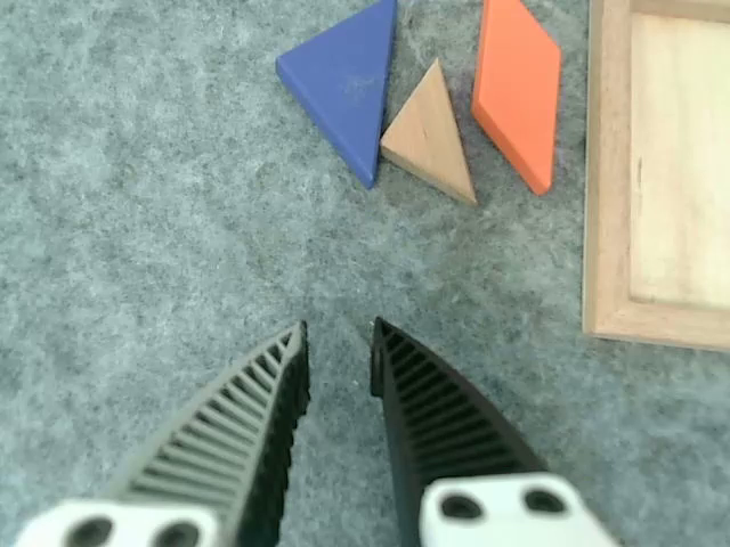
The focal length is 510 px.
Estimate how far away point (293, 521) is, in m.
0.139
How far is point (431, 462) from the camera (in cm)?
8.9
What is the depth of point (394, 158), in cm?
15.8
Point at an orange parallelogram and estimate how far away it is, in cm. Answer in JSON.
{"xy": [517, 84], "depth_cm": 15.6}
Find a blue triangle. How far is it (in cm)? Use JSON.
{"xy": [348, 80], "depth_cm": 15.8}
